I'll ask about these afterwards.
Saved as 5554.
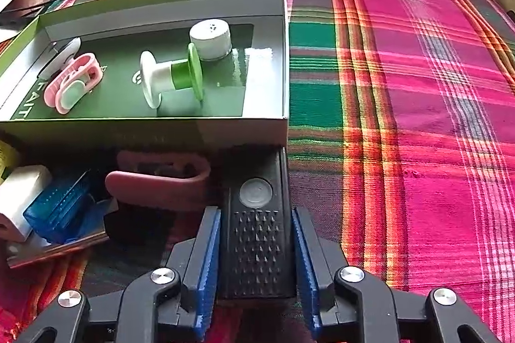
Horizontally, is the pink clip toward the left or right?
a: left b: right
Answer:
a
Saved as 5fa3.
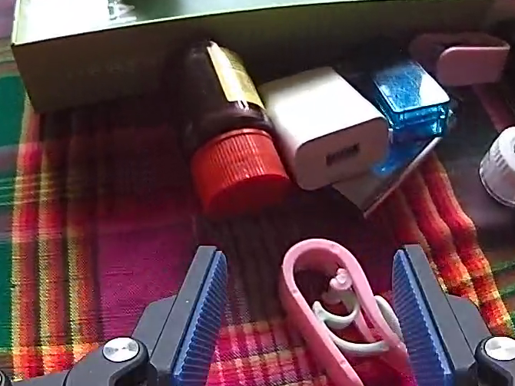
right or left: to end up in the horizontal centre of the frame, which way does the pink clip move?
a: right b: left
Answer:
b
